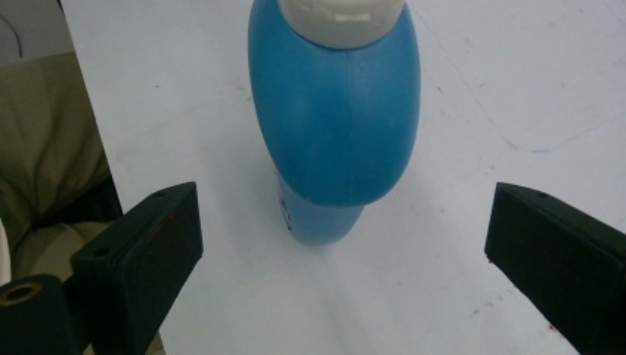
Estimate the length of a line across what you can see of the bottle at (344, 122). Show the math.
Actual span ≈ 4.6 cm
Edges: (259, 122), (417, 122)
Span in pixels = 417 - 259 = 158 px
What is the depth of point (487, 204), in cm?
25.0
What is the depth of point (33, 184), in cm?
36.1
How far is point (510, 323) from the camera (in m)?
0.224
